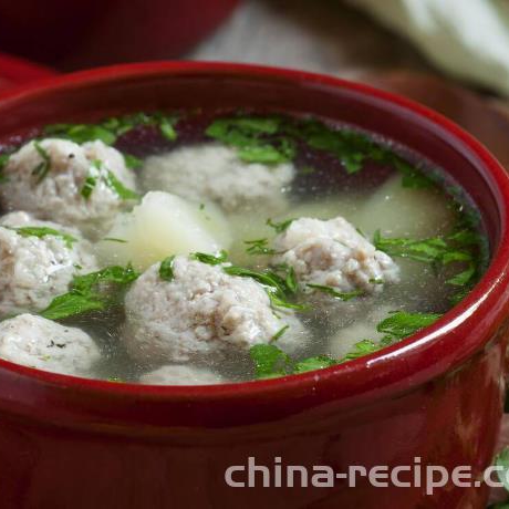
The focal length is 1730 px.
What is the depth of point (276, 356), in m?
0.401
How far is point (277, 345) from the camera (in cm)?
40.6
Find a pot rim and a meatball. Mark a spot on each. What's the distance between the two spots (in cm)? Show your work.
Pot rim: at (331, 382), depth ≈ 36.2 cm
Meatball: at (203, 317), depth ≈ 40.6 cm
Offset in the image plane ≈ 2.9 cm
Depth offset = 40.6 - 36.2 = 4.4 cm
Total distance = sqrt(offset in the image plane^2 + depth offset^2) = sqrt(2.9^2 + 4.4^2) = 5.3 cm
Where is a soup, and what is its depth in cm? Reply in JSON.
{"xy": [185, 248], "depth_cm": 43.8}
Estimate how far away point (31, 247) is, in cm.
43.1
